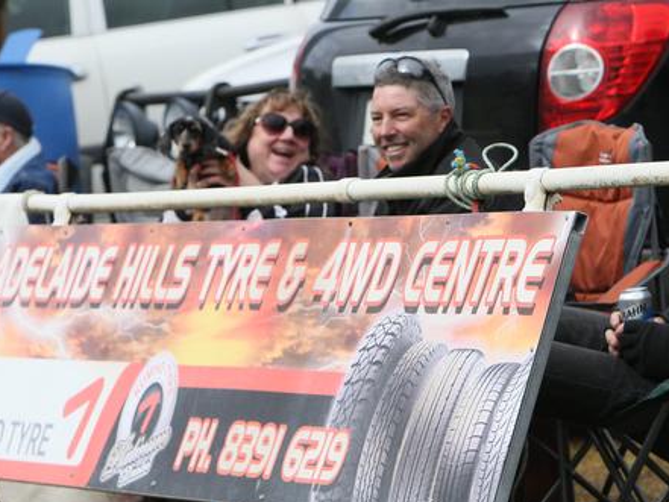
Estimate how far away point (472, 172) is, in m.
11.383
